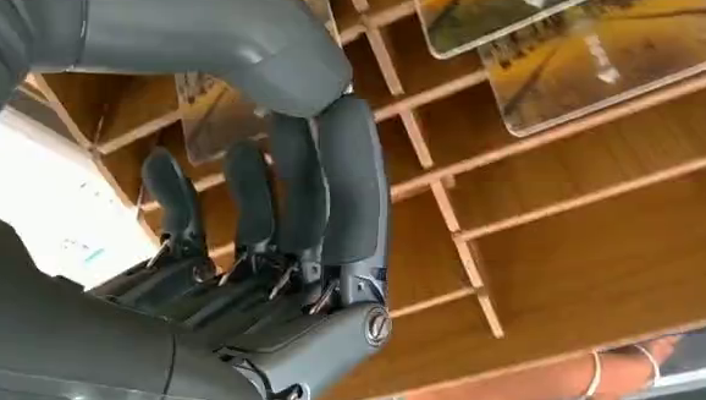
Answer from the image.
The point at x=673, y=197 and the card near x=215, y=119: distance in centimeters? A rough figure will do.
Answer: 18 centimeters
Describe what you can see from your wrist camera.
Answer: Your dark grey robotic hand is on the left, with its thumb and index finger touching or nearly touching. Behind it is a brown wooden rack with thin dividers, with some clear-edged cards printed in yellow and brown near the top. Part of a person's arm wearing bracelets shows at the bottom right.
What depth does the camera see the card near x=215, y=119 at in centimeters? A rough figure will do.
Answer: 16 centimeters
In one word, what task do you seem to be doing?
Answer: Sorting
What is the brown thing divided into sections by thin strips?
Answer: It is a wooden rack or tray with compartments.
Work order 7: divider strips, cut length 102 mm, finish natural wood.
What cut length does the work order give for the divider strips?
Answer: 102 mm
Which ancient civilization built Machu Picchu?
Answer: The Inca
